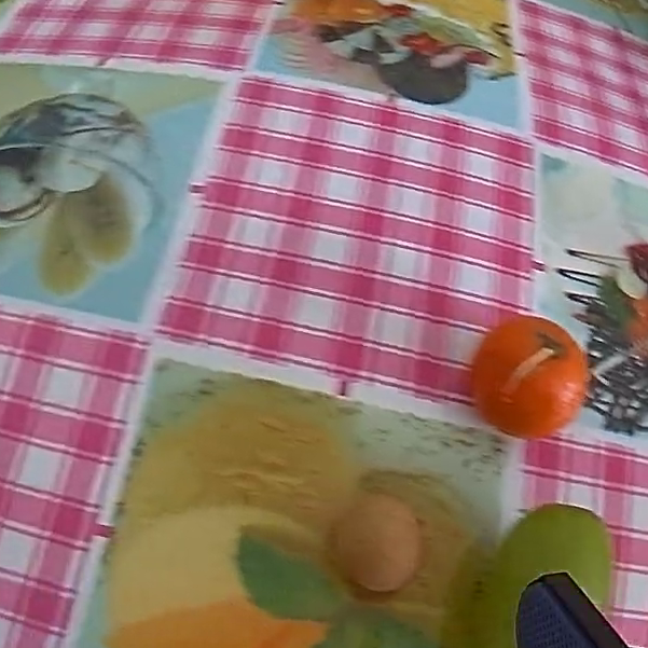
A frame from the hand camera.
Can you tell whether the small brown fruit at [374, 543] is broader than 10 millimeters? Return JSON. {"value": true}
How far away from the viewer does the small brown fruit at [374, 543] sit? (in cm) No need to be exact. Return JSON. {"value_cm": 17}
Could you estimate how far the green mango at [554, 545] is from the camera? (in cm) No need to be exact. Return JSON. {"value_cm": 16}
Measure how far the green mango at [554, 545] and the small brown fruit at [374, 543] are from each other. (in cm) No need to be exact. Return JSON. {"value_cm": 5}
